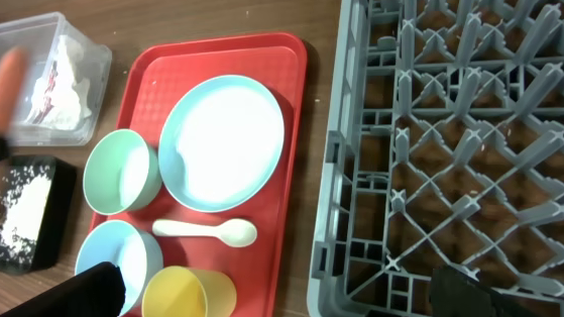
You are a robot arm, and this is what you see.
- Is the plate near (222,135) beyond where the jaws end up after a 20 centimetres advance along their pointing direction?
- yep
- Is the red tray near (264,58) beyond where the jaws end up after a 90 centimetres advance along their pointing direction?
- nope
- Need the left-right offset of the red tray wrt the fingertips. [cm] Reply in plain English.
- Looks like 1.6 centimetres to the left.
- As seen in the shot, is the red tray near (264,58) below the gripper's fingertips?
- Nope.
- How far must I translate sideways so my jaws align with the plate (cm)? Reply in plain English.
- Roughly 7.2 centimetres to the left for the plate.
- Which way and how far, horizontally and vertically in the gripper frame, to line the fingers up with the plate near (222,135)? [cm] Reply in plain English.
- It's 7.2 centimetres to the left and 8.3 centimetres down in the gripper's frame.
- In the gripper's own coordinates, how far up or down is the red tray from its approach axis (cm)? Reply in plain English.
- Just 1.1 centimetres up.
